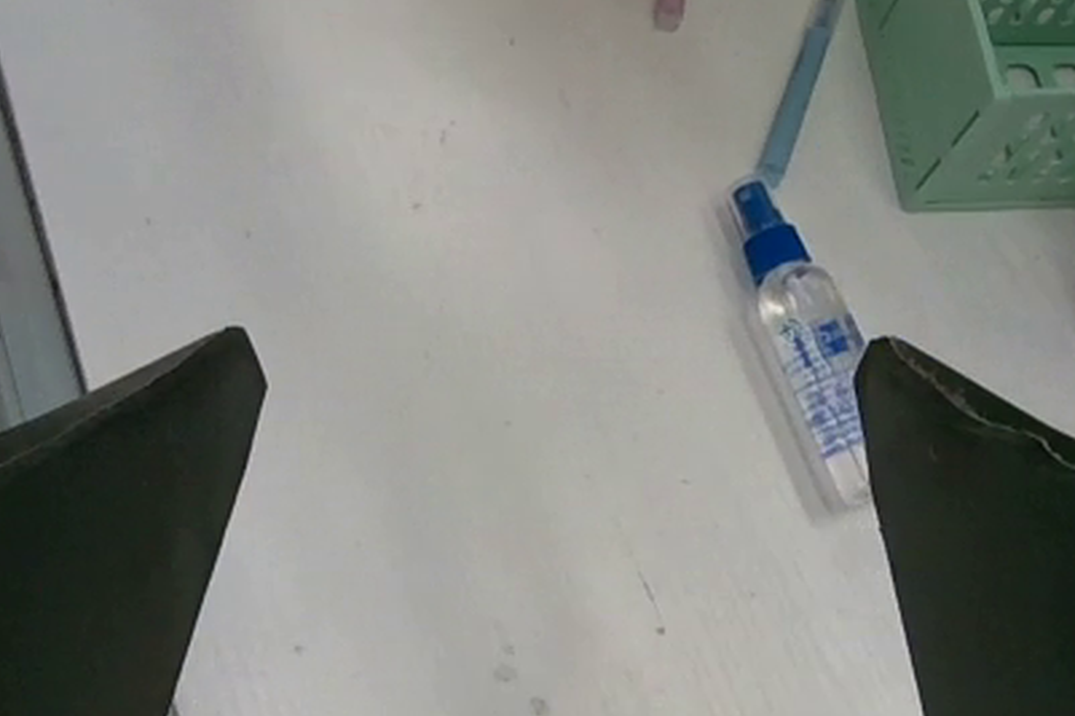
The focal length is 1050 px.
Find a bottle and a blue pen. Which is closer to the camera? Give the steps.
Bottle: pixel (805, 328), depth ≈ 38.7 cm
Blue pen: pixel (794, 105), depth ≈ 45.1 cm
Depths: 38.7 < 45.1
Answer: bottle
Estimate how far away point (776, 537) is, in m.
0.378
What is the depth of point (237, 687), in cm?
33.8
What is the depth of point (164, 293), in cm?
39.2
